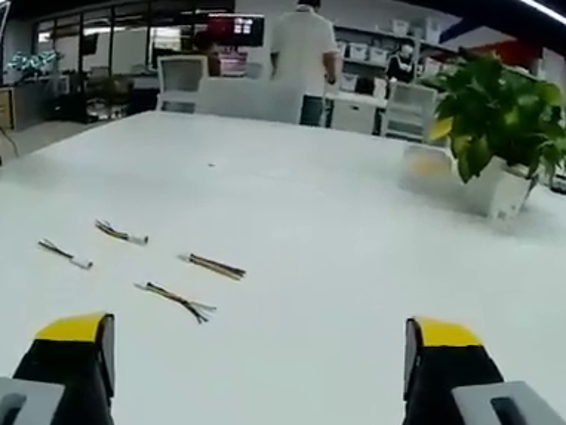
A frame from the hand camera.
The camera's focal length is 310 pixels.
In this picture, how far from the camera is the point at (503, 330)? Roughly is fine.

That's 11 in.

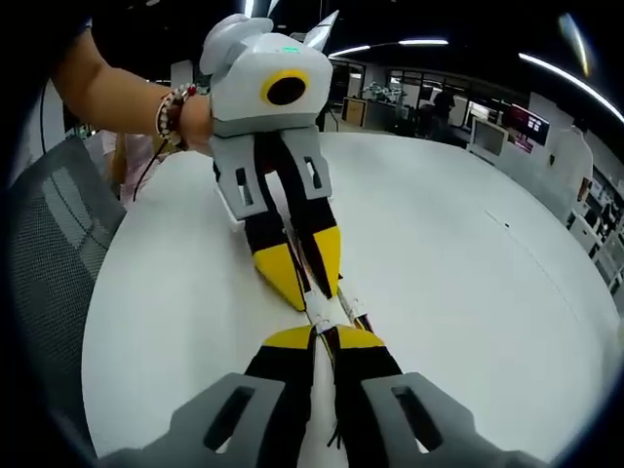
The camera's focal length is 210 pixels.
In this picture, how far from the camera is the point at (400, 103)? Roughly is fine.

That's 166 in.

